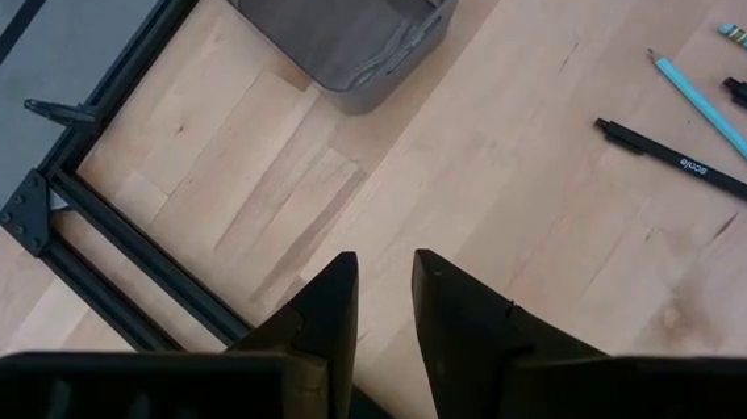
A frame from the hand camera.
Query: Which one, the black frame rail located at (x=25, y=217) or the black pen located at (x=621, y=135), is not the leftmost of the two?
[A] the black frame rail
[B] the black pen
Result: B
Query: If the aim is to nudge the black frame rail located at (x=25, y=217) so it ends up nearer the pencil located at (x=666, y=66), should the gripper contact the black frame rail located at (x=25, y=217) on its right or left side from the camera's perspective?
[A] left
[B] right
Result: A
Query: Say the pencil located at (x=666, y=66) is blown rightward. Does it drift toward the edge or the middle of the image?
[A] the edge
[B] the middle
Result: A
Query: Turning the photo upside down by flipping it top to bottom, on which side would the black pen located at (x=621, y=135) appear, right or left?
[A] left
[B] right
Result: B
